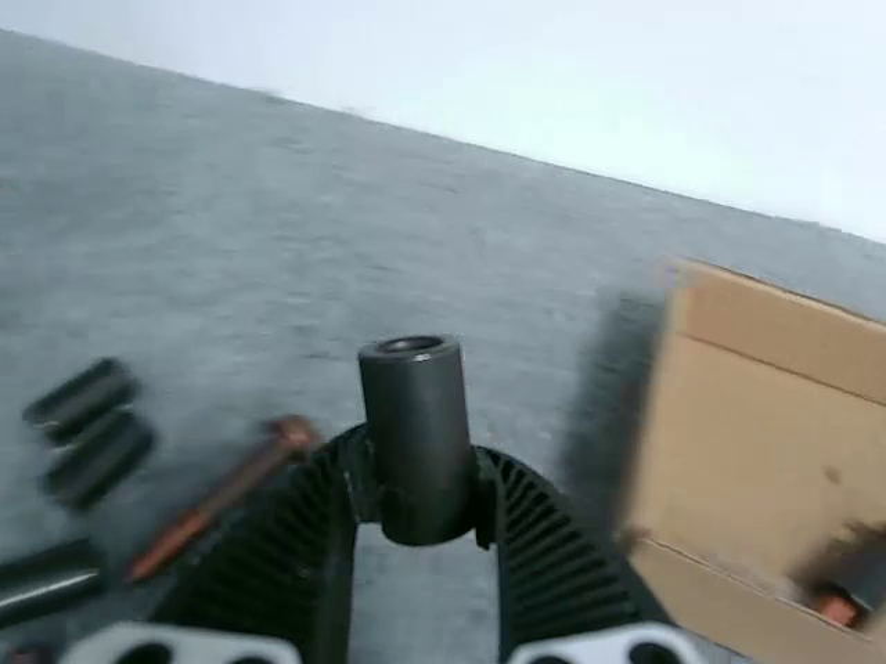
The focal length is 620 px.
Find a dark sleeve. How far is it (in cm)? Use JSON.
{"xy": [413, 401], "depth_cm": 10.5}
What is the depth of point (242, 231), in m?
0.332
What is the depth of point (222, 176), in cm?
37.0
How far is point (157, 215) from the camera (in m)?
0.333
